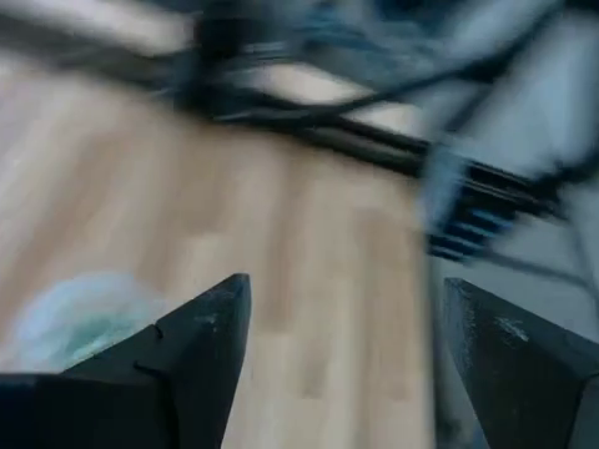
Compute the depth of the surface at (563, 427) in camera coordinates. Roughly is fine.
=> 6cm.
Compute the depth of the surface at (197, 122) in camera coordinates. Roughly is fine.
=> 58cm.
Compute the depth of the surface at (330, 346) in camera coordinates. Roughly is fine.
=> 47cm.
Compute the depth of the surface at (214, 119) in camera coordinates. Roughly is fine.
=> 59cm.
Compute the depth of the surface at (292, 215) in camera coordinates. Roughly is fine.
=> 55cm.
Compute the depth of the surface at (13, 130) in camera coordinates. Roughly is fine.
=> 48cm.
